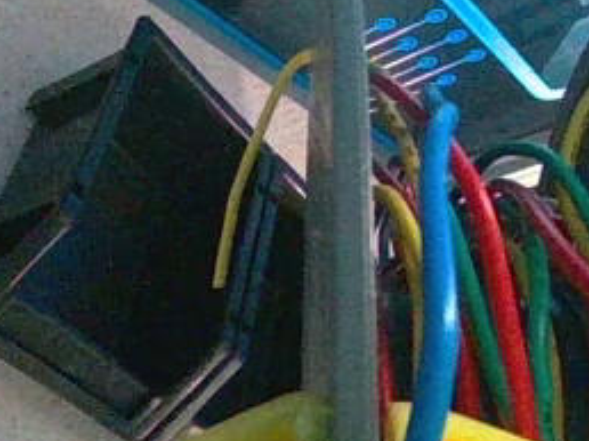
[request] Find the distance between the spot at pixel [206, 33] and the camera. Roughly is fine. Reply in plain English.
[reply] From the viewpoint of this photo, the spot at pixel [206, 33] is 672 millimetres away.
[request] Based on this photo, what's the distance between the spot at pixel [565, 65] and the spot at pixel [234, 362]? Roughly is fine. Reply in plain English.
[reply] Straight-line distance, the spot at pixel [565, 65] to the spot at pixel [234, 362]: 485 millimetres.
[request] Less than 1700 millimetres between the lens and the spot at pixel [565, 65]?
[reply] Yes
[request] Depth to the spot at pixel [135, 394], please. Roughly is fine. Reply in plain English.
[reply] The depth of the spot at pixel [135, 394] is 447 millimetres.
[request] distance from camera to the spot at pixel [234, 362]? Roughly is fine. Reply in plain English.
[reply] The range from the camera to the spot at pixel [234, 362] is 458 millimetres.
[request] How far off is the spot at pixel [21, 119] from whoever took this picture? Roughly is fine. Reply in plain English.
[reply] The camera sees the spot at pixel [21, 119] at a depth of 489 millimetres.
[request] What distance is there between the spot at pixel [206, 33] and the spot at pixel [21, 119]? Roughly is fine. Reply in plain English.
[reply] The 3D distance between the spot at pixel [206, 33] and the spot at pixel [21, 119] comes to 219 millimetres.
